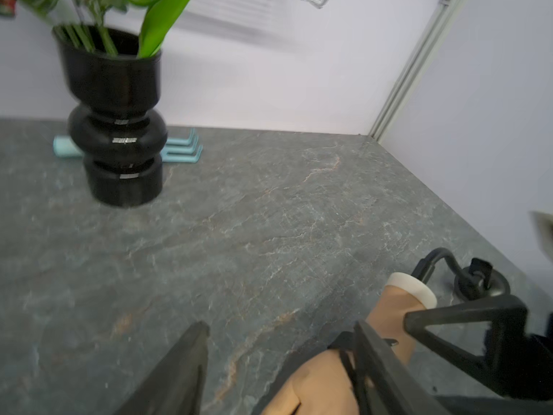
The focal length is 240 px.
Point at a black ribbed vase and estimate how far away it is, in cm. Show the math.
Pixel: (118, 131)
Edges: (109, 57), (132, 206)
Size in the image = √((132 − 109)² + (206 − 57)²) = 151 px
Real size ≈ 17.1 cm
Distance from the camera = focal length × real size / size in the image = 240 × 17.1 / 151 = 27.2 cm
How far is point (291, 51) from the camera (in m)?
0.545
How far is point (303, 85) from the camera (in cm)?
60.8
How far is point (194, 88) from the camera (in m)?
0.502
